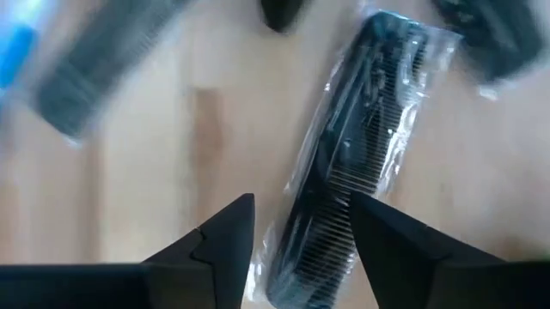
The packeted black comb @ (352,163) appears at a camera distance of 106mm.
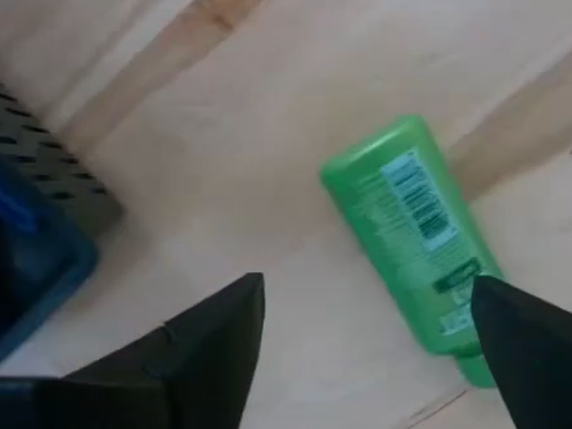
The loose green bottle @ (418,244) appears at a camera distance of 125mm.
